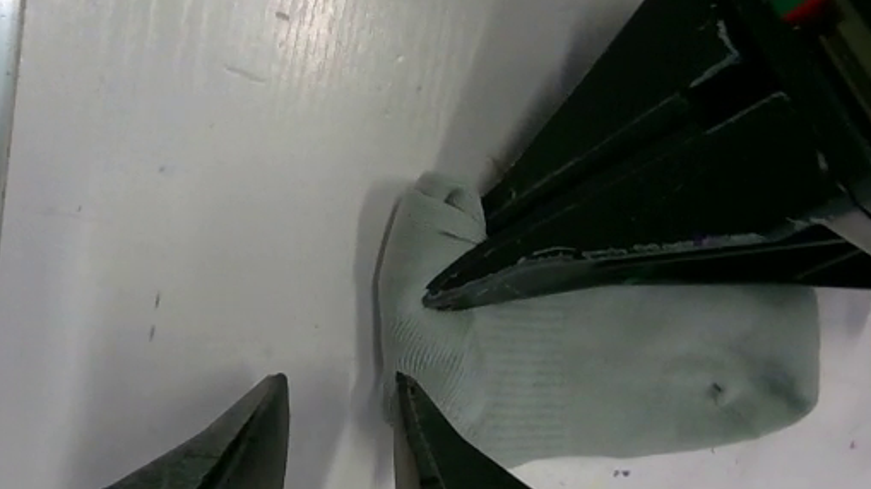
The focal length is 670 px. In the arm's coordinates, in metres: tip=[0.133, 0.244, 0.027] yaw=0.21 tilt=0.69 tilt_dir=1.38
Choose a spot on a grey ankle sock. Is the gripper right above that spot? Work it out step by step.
Grey ankle sock: at (616, 370)
Spot straight below the gripper: (316, 365)
Error right in the image ≈ 0.089 m
Error up in the image ≈ -0.010 m
Image right, in the arm's axes = (cos(yaw), sin(yaw)) = (cos(0.21), sin(0.21)) = (0.978, 0.208)
Image up, in the arm's axes = (-sin(yaw), cos(yaw)) = (-0.208, 0.978)
Move = error right * image right + error up * image up = 0.089 * (0.978, 0.208) + (-0.010) * (-0.208, 0.978) = (0.089, 0.009) m
New position = tip + move = (0.133, 0.244) + (0.089, 0.009) = (0.222, 0.253) m
Distance to move = sqrt(0.089^2 + 0.009^2) = 0.089 m
Lined up (within 0.02 m)? 0.089 >= 0.02, so no
